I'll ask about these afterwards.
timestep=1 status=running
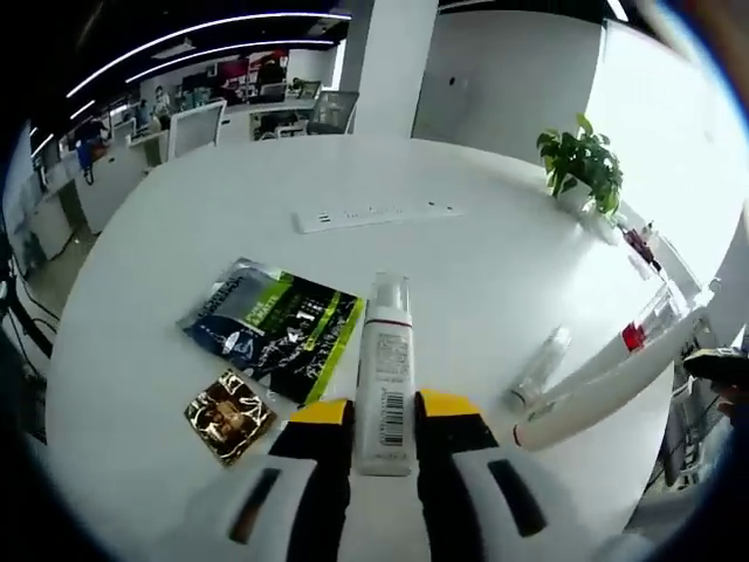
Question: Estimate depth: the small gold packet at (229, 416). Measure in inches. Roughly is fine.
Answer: 6

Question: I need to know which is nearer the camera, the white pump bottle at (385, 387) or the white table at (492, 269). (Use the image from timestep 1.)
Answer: white pump bottle

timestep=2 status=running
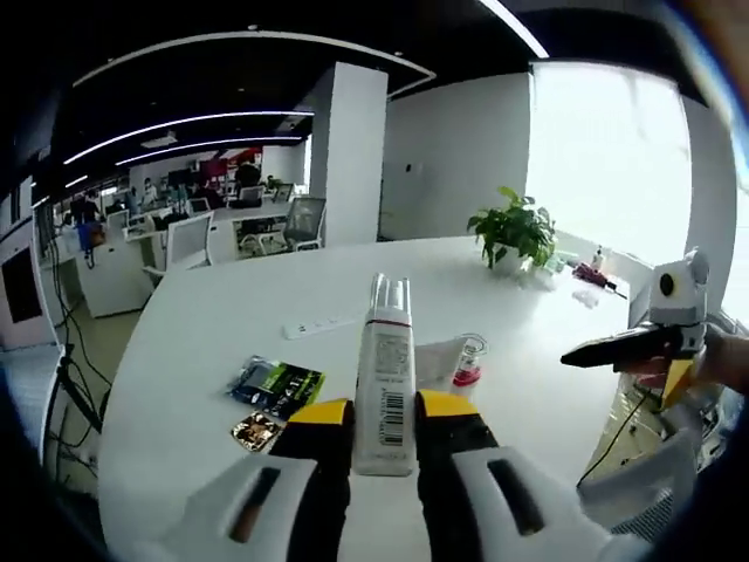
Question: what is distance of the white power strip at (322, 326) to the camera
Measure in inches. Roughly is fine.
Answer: 22

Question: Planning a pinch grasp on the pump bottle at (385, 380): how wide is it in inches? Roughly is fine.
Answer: 1

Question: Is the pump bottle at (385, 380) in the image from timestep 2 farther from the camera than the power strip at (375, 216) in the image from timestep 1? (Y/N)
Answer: N

